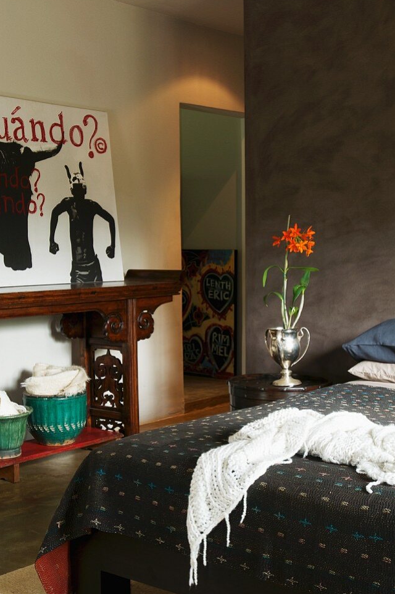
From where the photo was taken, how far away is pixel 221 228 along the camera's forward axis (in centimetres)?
613

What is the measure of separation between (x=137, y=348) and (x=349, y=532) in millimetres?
3100

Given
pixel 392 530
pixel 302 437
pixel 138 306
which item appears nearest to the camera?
pixel 392 530

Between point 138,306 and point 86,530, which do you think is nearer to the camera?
point 86,530

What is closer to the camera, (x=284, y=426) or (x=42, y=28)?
(x=284, y=426)

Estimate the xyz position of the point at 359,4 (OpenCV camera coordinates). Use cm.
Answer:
(75, -136, 360)

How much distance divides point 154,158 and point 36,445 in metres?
1.98

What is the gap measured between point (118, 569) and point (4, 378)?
6.79 ft

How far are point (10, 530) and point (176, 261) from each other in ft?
7.94

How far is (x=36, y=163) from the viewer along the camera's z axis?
4.11 metres

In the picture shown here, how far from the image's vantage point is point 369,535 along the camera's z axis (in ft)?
5.27

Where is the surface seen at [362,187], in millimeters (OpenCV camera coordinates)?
(779, -515, 3654)

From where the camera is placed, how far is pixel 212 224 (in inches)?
243

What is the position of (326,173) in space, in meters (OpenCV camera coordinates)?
(0.63, -0.60, 3.76)

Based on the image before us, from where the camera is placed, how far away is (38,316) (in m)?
4.13

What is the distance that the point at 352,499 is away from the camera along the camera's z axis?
1665 mm

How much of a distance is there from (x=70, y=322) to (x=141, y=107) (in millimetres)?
1430

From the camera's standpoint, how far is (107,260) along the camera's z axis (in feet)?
14.5

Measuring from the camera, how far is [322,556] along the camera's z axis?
5.47ft

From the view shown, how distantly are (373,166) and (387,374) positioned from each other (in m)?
1.03

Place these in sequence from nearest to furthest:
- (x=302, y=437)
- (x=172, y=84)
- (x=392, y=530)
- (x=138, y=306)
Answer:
(x=392, y=530) < (x=302, y=437) < (x=138, y=306) < (x=172, y=84)

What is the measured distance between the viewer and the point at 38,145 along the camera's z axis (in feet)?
13.5

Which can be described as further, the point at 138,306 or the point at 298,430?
the point at 138,306
